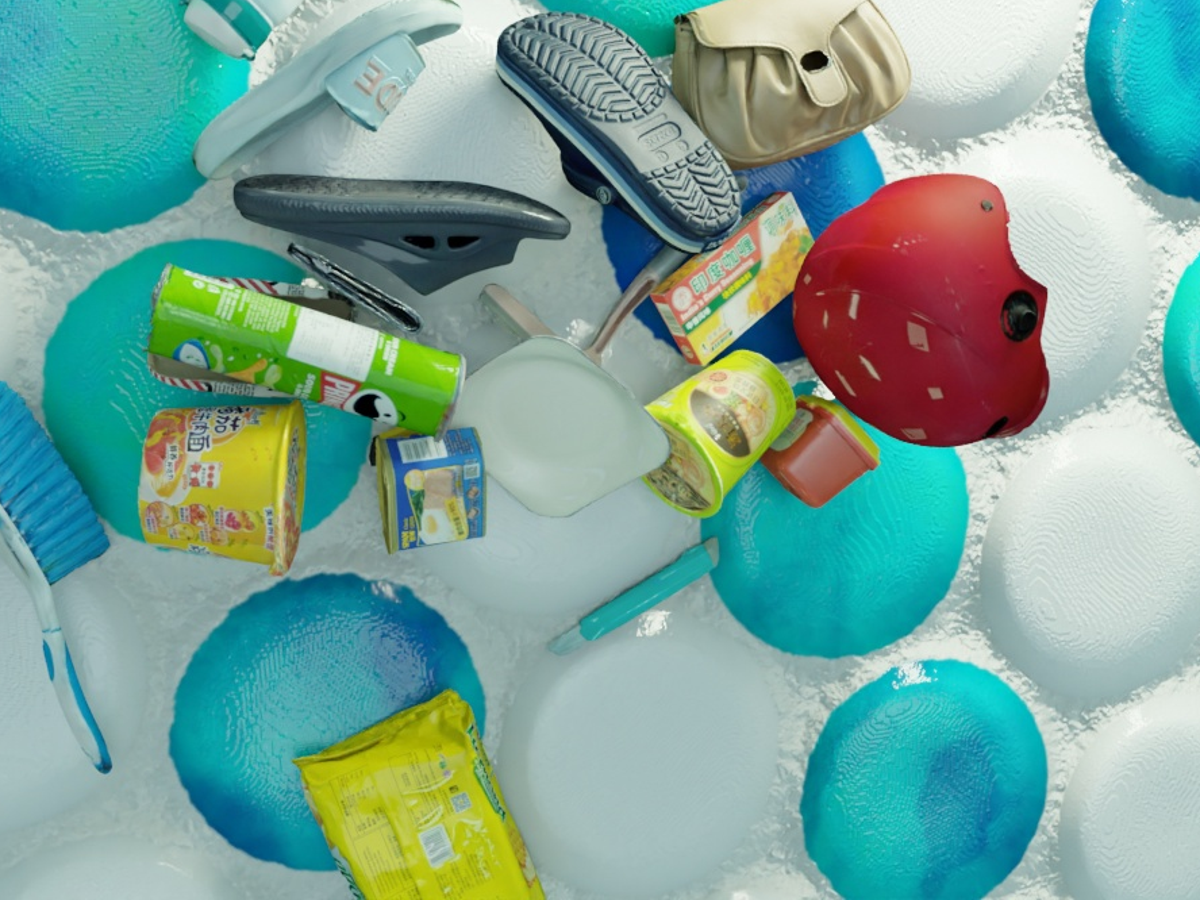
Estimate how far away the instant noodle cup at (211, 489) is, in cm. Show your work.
Edge pixels: (278, 403), (278, 576)
Real span across the view ≈ 13.6 cm
Span in the image = 576 - 403 = 173 px
Focal length ≈ 1240 px
Depth = focal length * real span / span in the image = 1240 * 13.6 / 173 = 97.5 cm
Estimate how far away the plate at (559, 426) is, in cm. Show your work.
Edge pixels: (500, 354), (608, 494)
Real span across the view ≈ 14.8 cm
Span in the image = sqrt((608 - 500)^2 + (494 - 354)^2) = 177 px
Depth = focal length * real span / span in the image = 1240 * 14.8 / 177 = 103.7 cm
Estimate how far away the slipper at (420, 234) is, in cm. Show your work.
Edge pixels: (238, 211), (569, 226)
Real span across the view ≈ 26.9 cm
Span in the image = sqrt((569 - 238)^2 + (226 - 211)^2) = 331 px
Depth = focal length * real span / span in the image = 1240 * 26.9 / 331 = 100.8 cm
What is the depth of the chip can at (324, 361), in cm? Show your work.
Edge pixels: (151, 308), (456, 400)
Real span across the view ≈ 24.3 cm
Span in the image = sqrt((456 - 151)^2 + (400 - 308)^2) = 319 px
Depth = focal length * real span / span in the image = 1240 * 24.3 / 319 = 94.5 cm
